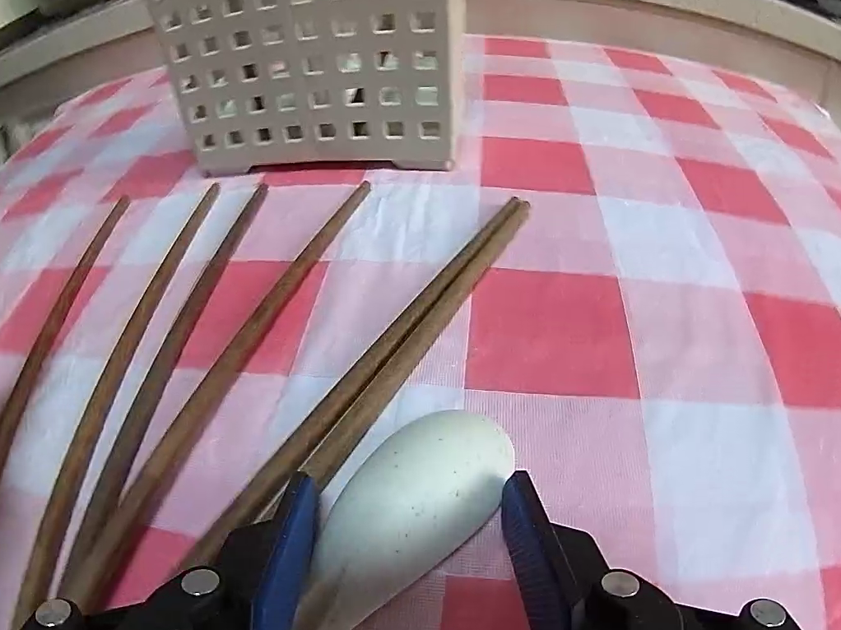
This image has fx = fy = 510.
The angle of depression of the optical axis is 46 deg.
